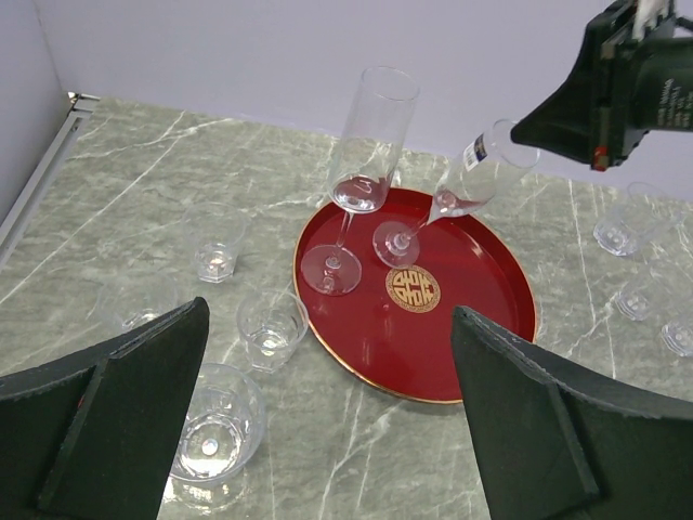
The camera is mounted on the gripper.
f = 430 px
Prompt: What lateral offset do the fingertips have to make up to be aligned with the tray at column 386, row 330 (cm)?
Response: About 5.0cm right.

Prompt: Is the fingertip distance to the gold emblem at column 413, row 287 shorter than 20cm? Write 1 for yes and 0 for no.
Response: 0

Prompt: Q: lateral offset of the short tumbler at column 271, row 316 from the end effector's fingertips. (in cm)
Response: Estimate: 7.6cm left.

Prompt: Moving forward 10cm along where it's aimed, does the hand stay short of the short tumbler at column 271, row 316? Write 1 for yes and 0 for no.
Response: 1

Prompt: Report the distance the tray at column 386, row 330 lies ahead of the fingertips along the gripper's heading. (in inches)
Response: 6.5in forward.

